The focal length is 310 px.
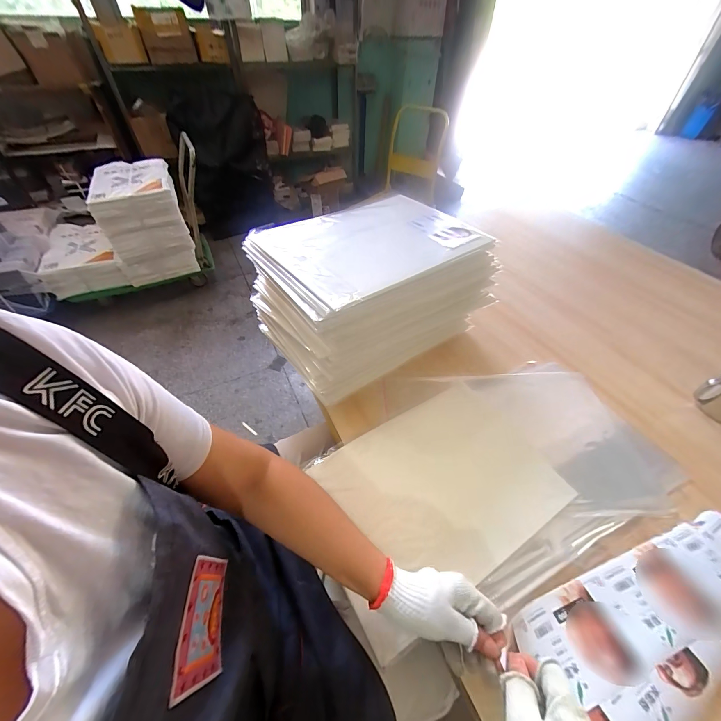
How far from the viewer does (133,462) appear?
210 millimetres

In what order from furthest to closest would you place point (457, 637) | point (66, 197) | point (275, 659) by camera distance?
point (66, 197) → point (275, 659) → point (457, 637)

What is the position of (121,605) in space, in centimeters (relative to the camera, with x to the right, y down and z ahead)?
(-14.4, 14.8, 18.7)

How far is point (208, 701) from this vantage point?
226 millimetres

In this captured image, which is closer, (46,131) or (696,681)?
(696,681)

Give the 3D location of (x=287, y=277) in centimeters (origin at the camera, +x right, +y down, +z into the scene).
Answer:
(-11.0, -12.5, 46.8)

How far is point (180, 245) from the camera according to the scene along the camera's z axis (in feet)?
5.36

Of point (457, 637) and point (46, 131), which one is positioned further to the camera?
point (46, 131)

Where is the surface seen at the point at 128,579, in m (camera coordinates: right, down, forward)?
(-0.144, 0.136, 0.192)

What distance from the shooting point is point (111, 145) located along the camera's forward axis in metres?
1.66

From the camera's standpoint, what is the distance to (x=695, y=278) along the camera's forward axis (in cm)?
83.2

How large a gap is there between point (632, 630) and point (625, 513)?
5.92 inches

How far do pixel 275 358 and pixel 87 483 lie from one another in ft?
5.19

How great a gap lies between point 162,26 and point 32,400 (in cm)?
209.9

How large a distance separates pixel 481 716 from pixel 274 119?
8.801ft

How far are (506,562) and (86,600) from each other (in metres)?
0.45

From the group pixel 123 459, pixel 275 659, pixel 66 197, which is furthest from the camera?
pixel 66 197

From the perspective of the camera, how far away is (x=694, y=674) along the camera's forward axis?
0.34 metres

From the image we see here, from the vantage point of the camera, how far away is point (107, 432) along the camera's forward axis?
198mm

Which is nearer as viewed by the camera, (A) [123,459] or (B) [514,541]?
(A) [123,459]

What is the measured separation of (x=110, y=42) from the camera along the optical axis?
1.45 metres

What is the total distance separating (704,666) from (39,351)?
68.7 centimetres

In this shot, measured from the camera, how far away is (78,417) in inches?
7.32
